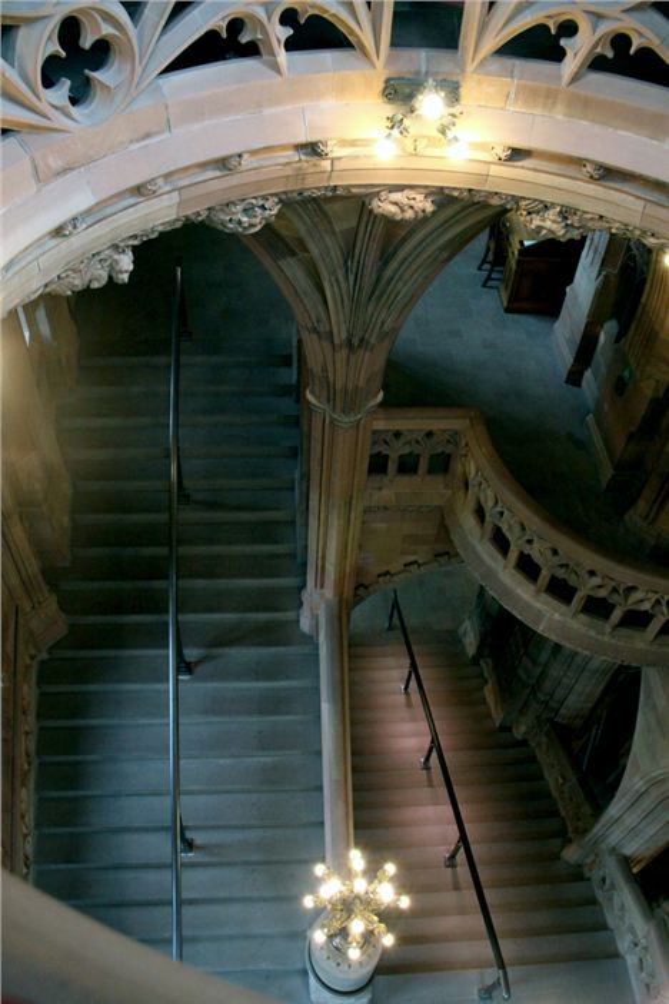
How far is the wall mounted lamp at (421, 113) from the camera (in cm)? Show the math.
Edge pixels: (375, 144), (467, 144)
True span ~ 31.1 cm
Apparent span = 467 - 375 = 92 px
Focal length ~ 940 px
Distance from the camera = focal length * true span / apparent span = 940 * 31.1 / 92 = 317.8 cm
